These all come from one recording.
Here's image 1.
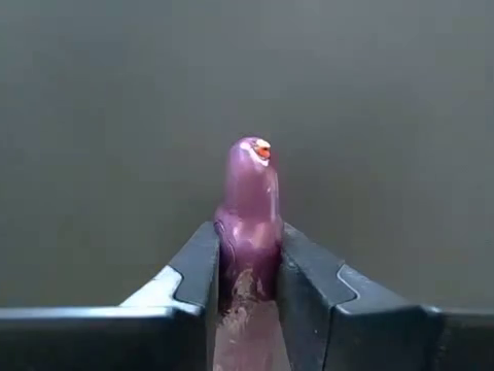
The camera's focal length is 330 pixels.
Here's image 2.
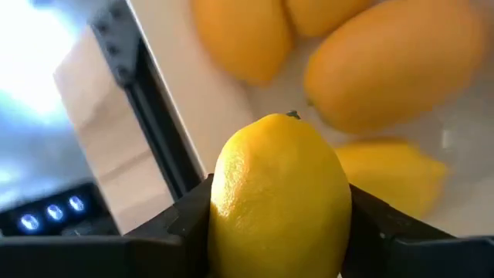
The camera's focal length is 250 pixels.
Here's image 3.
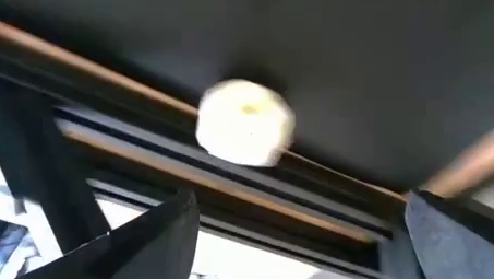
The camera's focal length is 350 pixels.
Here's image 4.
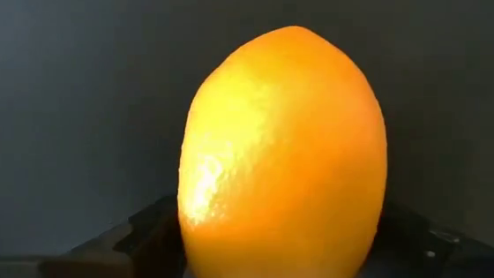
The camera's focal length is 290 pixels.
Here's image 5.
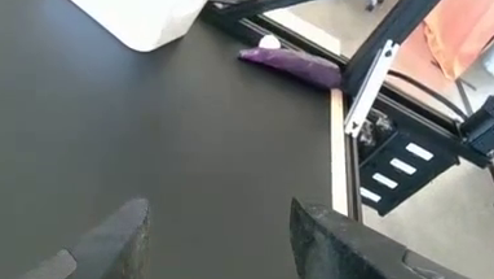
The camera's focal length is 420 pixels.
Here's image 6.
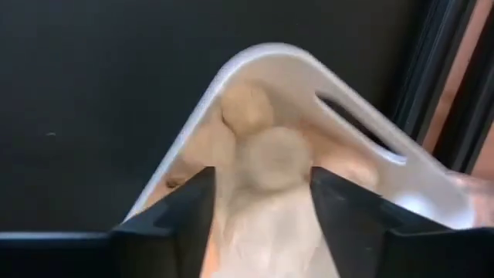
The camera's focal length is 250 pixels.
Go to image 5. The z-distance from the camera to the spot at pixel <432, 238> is 2.34 m.
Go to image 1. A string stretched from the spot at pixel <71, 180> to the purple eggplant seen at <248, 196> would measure 0.17 m.
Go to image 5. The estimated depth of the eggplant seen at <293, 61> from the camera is 0.66 m.
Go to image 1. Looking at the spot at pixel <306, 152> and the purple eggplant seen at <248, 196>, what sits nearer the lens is the purple eggplant seen at <248, 196>.
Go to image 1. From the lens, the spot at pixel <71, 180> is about 0.21 m away.
